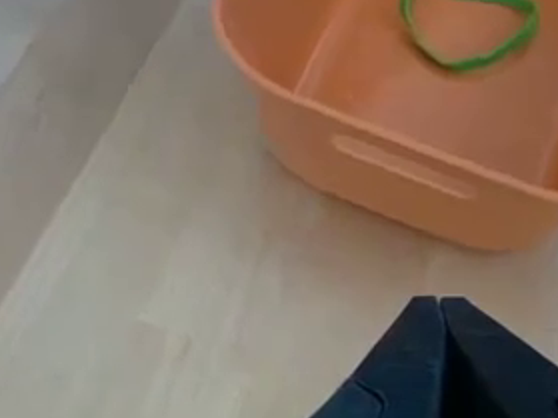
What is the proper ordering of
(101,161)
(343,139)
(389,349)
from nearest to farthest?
(389,349) → (343,139) → (101,161)

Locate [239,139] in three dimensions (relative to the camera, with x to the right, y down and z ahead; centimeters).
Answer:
(-1.5, -2.8, 26.6)

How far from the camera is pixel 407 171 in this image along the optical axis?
0.649 feet

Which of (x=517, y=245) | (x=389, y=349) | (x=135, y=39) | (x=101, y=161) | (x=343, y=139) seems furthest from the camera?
(x=135, y=39)

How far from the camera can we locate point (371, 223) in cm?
25.0

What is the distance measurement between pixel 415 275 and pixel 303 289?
43 millimetres

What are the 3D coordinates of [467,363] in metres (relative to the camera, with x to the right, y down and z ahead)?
(0.024, 0.020, 0.080)

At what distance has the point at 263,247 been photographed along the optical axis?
0.247 meters

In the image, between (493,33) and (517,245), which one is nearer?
(517,245)

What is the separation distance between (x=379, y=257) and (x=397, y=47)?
0.097 meters

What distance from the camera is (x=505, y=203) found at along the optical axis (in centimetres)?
18.9

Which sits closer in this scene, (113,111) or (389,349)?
(389,349)

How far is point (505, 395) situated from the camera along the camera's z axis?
0.222 ft

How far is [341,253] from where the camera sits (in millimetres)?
246

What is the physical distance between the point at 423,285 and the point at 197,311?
0.084 meters

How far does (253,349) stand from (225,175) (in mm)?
70

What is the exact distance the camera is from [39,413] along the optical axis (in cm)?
22.6

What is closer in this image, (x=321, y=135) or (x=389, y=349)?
(x=389, y=349)

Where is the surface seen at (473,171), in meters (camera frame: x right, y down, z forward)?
(0.056, -0.011, 0.181)

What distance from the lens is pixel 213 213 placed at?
254 mm

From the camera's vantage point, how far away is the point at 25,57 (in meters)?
0.284

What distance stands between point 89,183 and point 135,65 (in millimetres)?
57

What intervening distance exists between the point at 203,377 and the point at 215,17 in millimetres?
120
